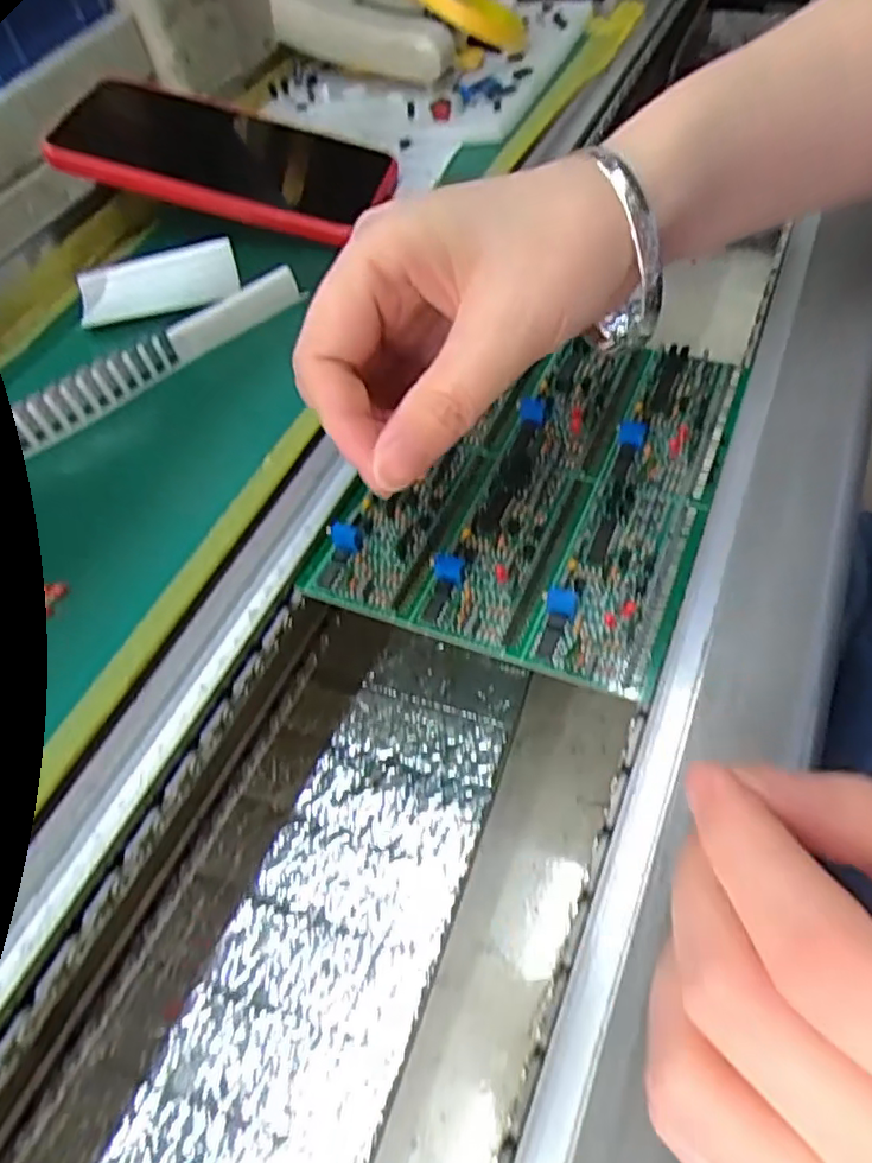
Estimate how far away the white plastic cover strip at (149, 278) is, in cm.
34.6
